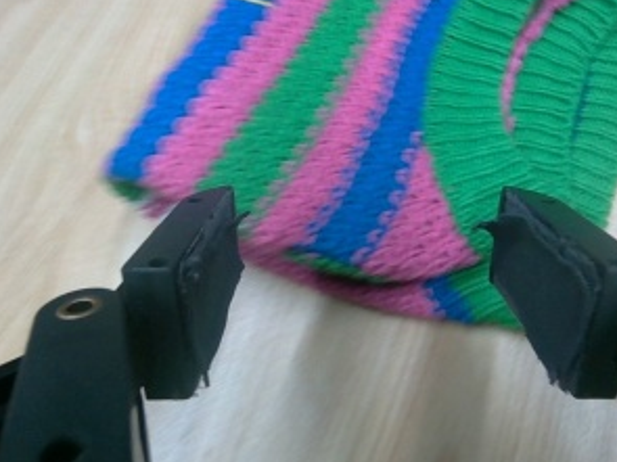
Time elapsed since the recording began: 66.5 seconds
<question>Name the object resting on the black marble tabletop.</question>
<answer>The surface is pale wood-look, not black marble; a knitted garment is on it.</answer>
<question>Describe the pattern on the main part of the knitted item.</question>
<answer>Colourful stripes</answer>
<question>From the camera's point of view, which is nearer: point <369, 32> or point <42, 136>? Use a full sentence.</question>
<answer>Looking at point <369, 32> and point <42, 136>, the camera sits closer to point <369, 32>.</answer>
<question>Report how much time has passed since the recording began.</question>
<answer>66.5 seconds have passed since the recording began.</answer>
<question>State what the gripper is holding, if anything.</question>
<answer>The gripper's jaws are open and don't appear to be holding anything.</answer>
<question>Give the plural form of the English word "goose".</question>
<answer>The plural of "goose" is "geese".</answer>
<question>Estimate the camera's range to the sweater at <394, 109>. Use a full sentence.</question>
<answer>From the lens, the sweater at <394, 109> is about 134 mm away.</answer>
